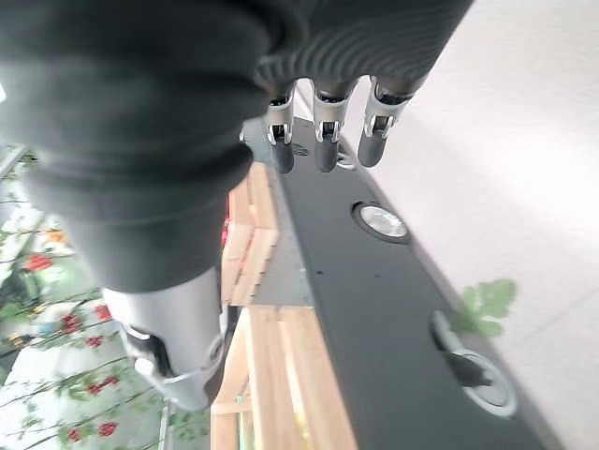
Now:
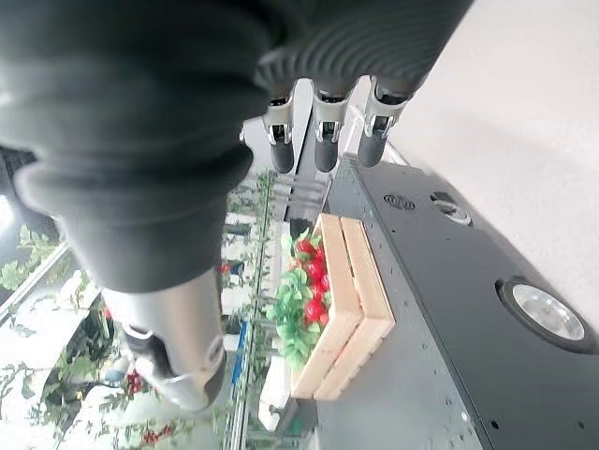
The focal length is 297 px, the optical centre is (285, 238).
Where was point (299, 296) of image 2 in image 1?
hidden
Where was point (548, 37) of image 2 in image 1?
hidden
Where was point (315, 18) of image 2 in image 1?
on the gripper
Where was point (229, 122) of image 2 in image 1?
on the gripper
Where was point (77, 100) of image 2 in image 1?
on the gripper
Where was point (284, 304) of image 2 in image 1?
hidden
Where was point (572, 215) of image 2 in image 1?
[408, 156]
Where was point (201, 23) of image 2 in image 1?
on the gripper
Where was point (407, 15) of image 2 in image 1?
on the gripper
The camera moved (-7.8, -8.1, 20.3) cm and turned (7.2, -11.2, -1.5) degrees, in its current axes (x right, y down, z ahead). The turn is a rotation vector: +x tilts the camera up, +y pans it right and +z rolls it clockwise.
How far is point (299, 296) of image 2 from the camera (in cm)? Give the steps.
In image 1: hidden, so can't triangulate
Depth: about 81.7 cm
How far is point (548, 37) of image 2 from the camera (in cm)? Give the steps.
In image 1: hidden, so can't triangulate
Depth: about 81.1 cm
